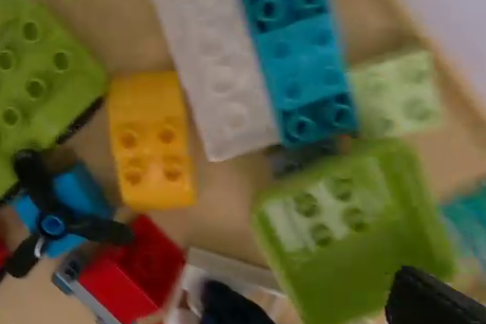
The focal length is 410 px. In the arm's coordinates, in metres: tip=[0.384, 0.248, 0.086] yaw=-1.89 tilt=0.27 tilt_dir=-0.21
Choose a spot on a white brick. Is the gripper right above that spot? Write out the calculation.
White brick: at (208, 33)
Spot straight below the gripper: (198, 183)
Gap right in the image ≈ 0.004 m
Gap up in the image ≈ 0.064 m
Image right, in the arm's axes = (cos(yaw), sin(yaw)) = (cos(-1.89), sin(-1.89)) = (-0.314, -0.949)
Image up, in the arm's axes = (-sin(yaw), cos(yaw)) = (0.949, -0.314)
Move = gap right × image right + gap up × image up = 0.004 × (-0.314, -0.949) + 0.064 × (0.949, -0.314) = (0.059, -0.024) m
Target = tip + move = (0.384, 0.248) + (0.059, -0.024) = (0.443, 0.224) m
Length of the move = √(0.059² + (-0.024)²) = 0.064 m
Lined up (within 0.02 m)? 0.064 ≥ 0.02, so no
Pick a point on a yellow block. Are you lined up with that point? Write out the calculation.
Yellow block: at (150, 140)
Spot straight below the gripper: (198, 183)
Gap right in the image ≈ -0.020 m
Gap up in the image ≈ 0.020 m
Image right, in the arm's axes = (cos(yaw), sin(yaw)) = (cos(-1.89), sin(-1.89)) = (-0.314, -0.949)
Image up, in the arm's axes = (-sin(yaw), cos(yaw)) = (0.949, -0.314)
Move = gap right × image right + gap up × image up = -0.020 × (-0.314, -0.949) + 0.020 × (0.949, -0.314) = (0.025, 0.013) m
Target = tip + move = (0.384, 0.248) + (0.025, 0.013) = (0.409, 0.261) m
Length of the move = √(0.025² + 0.013²) = 0.028 m
Lined up (within 0.02 m)? 0.028 ≥ 0.02, so no
